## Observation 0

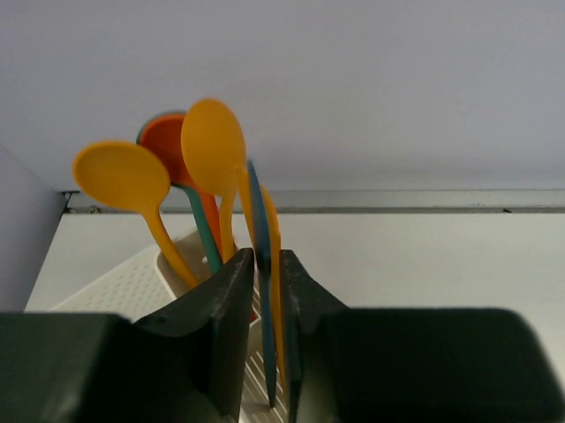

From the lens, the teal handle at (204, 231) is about 0.19 meters away.
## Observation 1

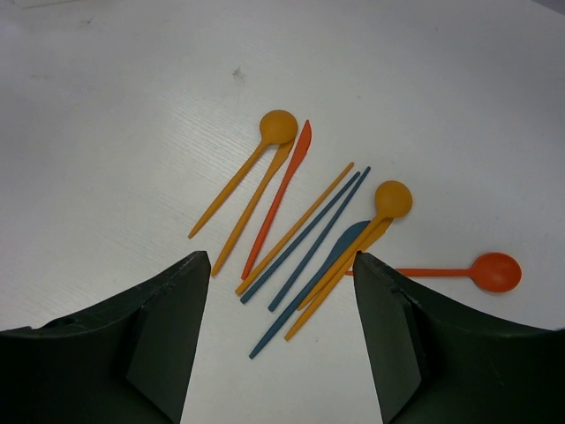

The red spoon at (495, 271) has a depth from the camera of 0.35 meters.
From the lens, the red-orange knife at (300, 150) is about 0.38 meters away.
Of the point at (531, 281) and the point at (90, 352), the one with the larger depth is the point at (531, 281).
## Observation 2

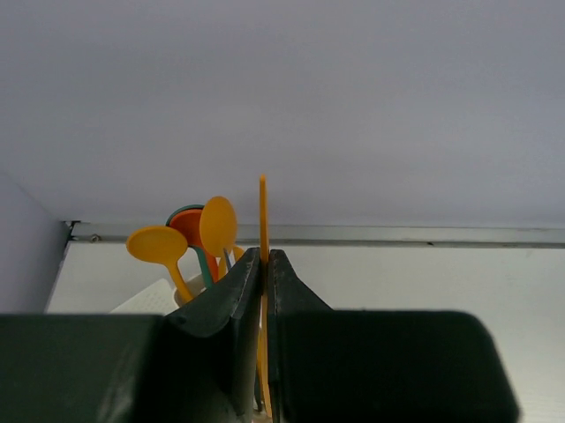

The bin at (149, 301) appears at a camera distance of 0.33 meters.
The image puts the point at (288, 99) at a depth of 0.28 meters.
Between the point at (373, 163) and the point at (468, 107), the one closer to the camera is the point at (468, 107).
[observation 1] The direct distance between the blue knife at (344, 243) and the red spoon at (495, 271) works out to 0.15 meters.
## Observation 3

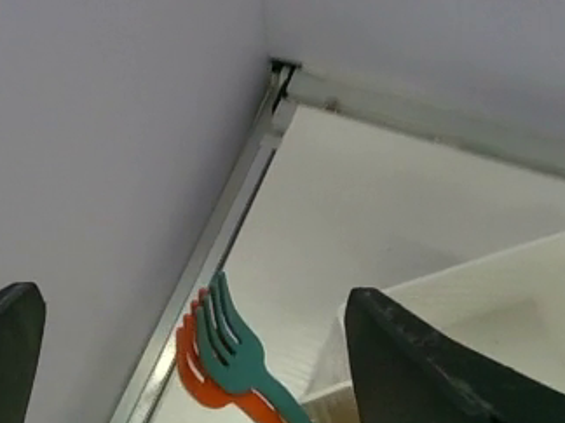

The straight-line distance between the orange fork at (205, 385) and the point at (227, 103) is 0.26 meters.
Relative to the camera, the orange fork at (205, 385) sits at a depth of 0.21 meters.
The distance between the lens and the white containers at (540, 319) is 0.38 meters.
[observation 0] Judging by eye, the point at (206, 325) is 0.07 meters from the camera.
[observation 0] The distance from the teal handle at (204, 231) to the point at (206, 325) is 0.12 meters.
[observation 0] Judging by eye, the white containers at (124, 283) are 0.24 meters from the camera.
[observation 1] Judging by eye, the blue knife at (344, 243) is 0.37 meters from the camera.
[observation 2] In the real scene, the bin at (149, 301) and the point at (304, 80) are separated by 0.24 meters, point to point.
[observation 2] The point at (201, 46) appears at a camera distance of 0.24 meters.
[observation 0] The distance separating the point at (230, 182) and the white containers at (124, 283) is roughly 0.14 meters.
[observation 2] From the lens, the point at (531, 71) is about 0.25 meters away.
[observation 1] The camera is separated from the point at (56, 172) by 0.38 meters.
